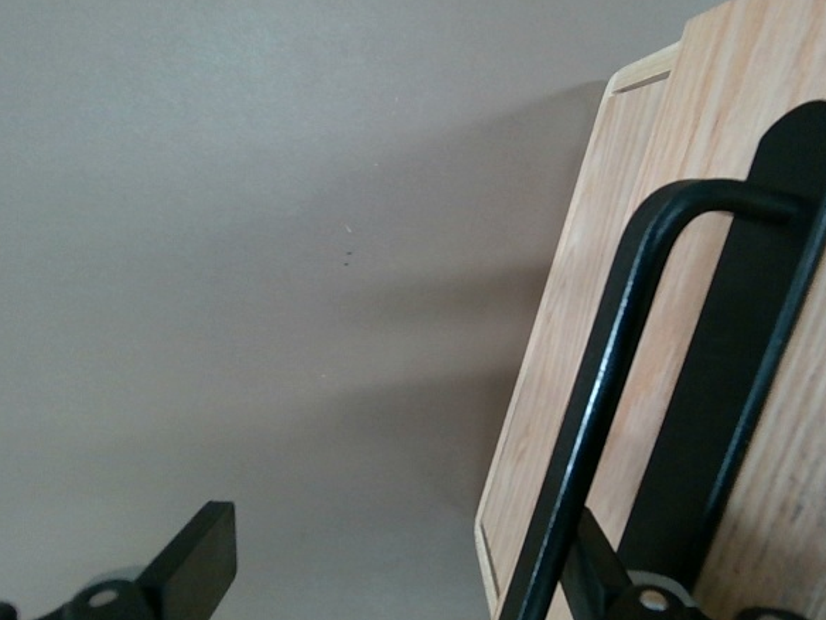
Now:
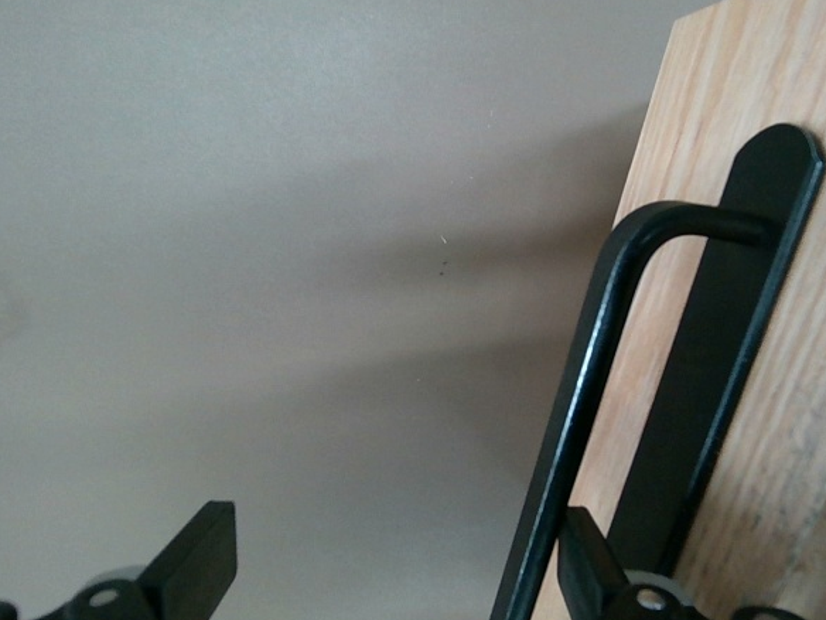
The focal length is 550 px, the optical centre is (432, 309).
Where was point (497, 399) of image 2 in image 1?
[402, 399]
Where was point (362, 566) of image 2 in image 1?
[263, 578]
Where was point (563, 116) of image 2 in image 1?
[464, 104]
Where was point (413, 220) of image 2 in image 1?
[310, 206]
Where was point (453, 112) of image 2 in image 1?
[349, 96]
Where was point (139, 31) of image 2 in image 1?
out of view
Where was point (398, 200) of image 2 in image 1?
[294, 185]
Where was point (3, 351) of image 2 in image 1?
out of view
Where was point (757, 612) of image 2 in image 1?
on the gripper
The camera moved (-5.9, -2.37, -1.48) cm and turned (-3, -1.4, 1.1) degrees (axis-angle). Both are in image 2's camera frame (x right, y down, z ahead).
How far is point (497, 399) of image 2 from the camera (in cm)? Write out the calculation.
Match in image 1: (402, 399)
Lens distortion: small
Without the rotation = (402, 399) rotated by (3, 1.4, -1.1) degrees = (417, 370)
Shift in x = 417 - 497 = -80 px
Pixels from centre = 417 - 432 = -15 px
Depth = (focal length * move right - pixels from centre * move ahead) / shift = (550 * (-5.9) - (-15) * (-1.48)) / (-80) = (-3245 - 22.2) / (-80) = -3267.2 / (-80) = 40.8 cm
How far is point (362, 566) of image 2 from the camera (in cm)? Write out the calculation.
Match in image 1: (263, 578)
Lens distortion: small
Without the rotation = (263, 578) rotated by (3, 1.4, -1.1) degrees = (286, 544)
Shift in x = 286 - 362 = -76 px
Pixels from centre = 286 - 432 = -146 px
Depth = (focal length * move right - pixels from centre * move ahead) / shift = (550 * (-5.9) - (-146) * (-1.48)) / (-76) = (-3245 - 216.08) / (-76) = -3461.08 / (-76) = 45.5 cm
